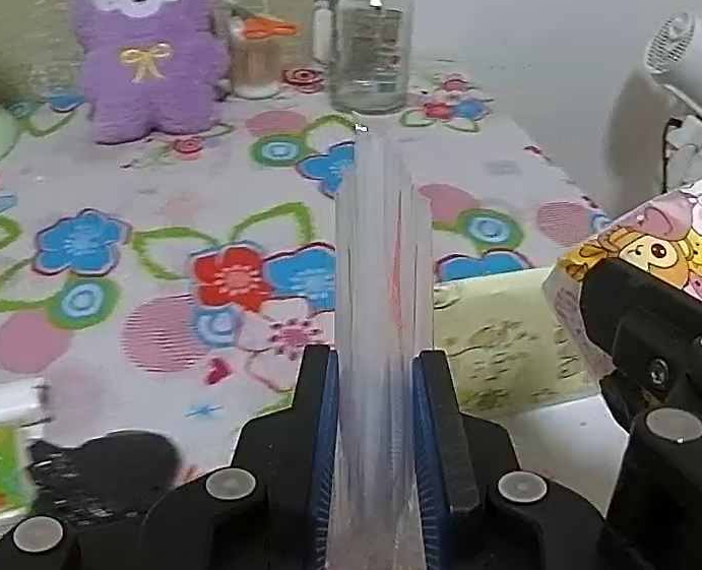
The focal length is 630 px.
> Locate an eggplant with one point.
I don't see the eggplant anywhere in the frame.
> At which pixel can you see the purple plush toy, and how far away, in inches?
<148, 33>, 19.7 inches
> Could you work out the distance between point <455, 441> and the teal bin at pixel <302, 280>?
I don't see any teal bin in this image.
> Locate the floral tablecloth with one point.
<118, 287>
> How far away does point <263, 157> sit from the point where this was shot?
Somewhere near 20.4 inches.
